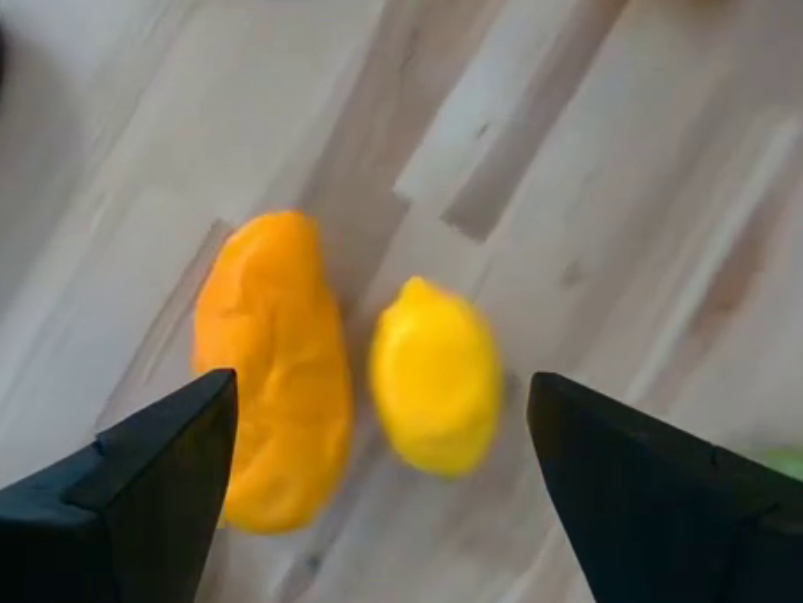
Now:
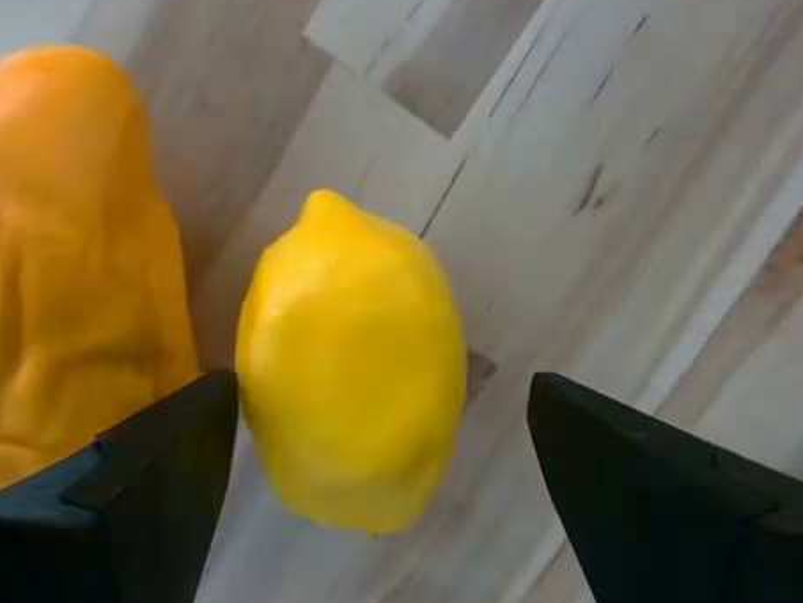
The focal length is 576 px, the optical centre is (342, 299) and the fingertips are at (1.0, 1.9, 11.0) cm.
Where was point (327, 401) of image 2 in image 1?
[420, 391]
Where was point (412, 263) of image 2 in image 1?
[470, 312]
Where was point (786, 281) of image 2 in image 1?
[707, 323]
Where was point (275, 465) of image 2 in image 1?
[394, 427]
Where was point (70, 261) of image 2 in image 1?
[296, 316]
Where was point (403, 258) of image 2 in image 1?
[462, 315]
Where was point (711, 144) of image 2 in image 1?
[646, 242]
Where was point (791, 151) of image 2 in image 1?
[699, 246]
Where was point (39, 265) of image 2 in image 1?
[284, 318]
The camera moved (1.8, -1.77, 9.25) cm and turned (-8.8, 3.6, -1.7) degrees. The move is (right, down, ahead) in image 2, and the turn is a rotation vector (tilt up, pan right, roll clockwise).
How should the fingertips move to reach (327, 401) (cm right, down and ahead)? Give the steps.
Match in image 1: (420, 391)
Lens distortion: small
Corrected for the turn = (420, 391) rotated by (8.8, -3.6, 1.7) degrees = (381, 303)
Shift in y = 303 - 401 = -98 px
Pixels from centre = 303 - 299 = 4 px
Depth = (focal length × move down - pixels from centre × move ahead) / shift = (576 × (-1.77) - 4 × 9.25) / (-98) = (-1019.52 - 37) / (-98) = -1056.52 / (-98) = 10.8 cm
Right of the camera = (x - centre x) × depth / focal length = (327 - 342) × 10.8 / 576 = -0.3 cm
Down from the camera = (y - centre y) × depth / focal length = (401 - 299) × 10.8 / 576 = 1.9 cm
From the fingertips = (right, down, depth) - fingertips = (-0.3, 1.9, 10.8) - (1.0, 1.9, 11.0) = (-1.3, 0.0, -0.2) cm
Between the fingers? yes
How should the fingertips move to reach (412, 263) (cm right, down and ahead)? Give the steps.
Match in image 1: (470, 312)
Lens distortion: small
Corrected for the turn = (470, 312) rotated by (8.8, -3.6, 1.7) degrees = (434, 227)
Shift in y = 227 - 263 = -36 px
Pixels from centre = 227 - 299 = -72 px
Depth = (focal length × move down - pixels from centre × move ahead) / shift = (576 × (-1.77) - (-72) × 9.25) / (-36) = (-1019.52 - (-666)) / (-36) = -353.52 / (-36) = 9.8 cm
Right of the camera = (x - centre x) × depth / focal length = (412 - 342) × 9.8 / 576 = 1.2 cm
Down from the camera = (y - centre y) × depth / focal length = (263 - 299) × 9.8 / 576 = -0.6 cm
From the fingertips = (right, down, depth) - fingertips = (1.2, -0.6, 9.8) - (1.0, 1.9, 11.0) = (0.2, -2.5, -1.2) cm
Between the fingers? no
